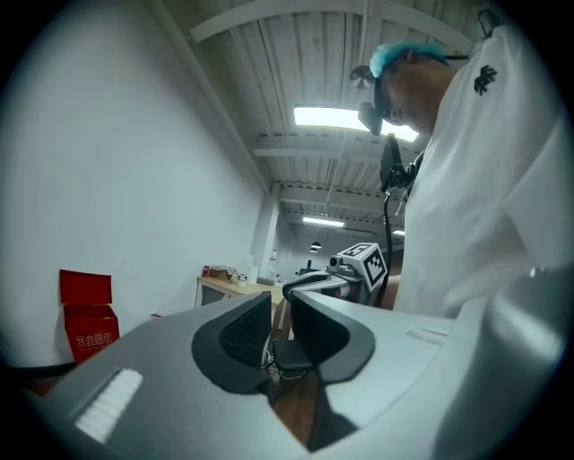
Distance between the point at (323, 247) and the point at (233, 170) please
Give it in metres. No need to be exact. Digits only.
3.14
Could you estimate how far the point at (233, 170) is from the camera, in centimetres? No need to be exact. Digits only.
154
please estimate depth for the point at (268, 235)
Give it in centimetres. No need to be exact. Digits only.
243
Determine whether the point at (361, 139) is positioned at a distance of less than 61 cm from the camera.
No
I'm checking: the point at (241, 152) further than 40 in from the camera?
Yes
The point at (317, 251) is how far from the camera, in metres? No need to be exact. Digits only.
3.84
